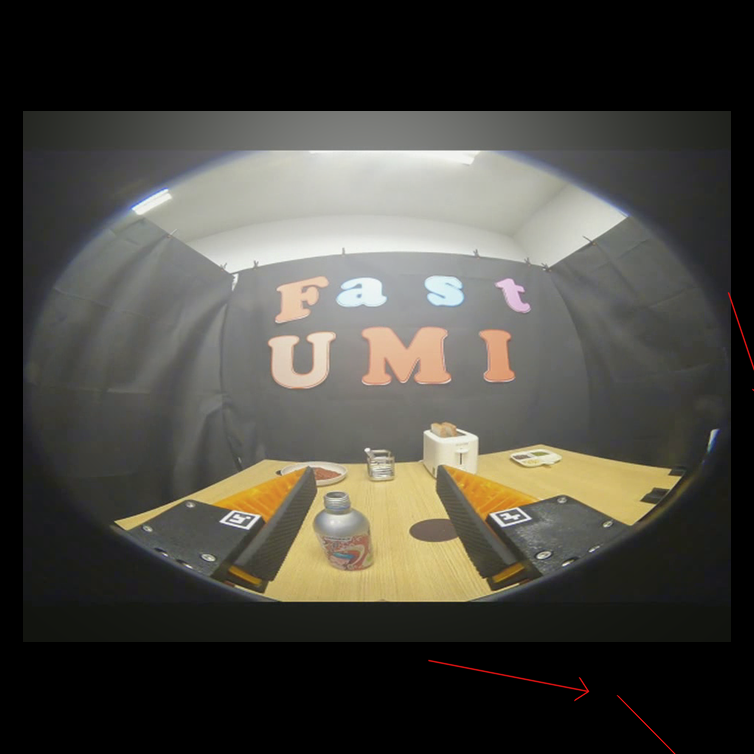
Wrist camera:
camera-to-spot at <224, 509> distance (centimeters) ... 6.7
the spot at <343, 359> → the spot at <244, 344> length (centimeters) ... 45.7
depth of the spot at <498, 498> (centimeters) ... 8.9
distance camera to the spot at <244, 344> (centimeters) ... 93.5
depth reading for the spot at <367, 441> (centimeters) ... 87.3
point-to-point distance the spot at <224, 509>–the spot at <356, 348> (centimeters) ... 87.1
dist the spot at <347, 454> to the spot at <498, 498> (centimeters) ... 84.3
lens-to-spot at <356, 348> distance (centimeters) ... 91.8
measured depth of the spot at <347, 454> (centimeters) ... 86.8
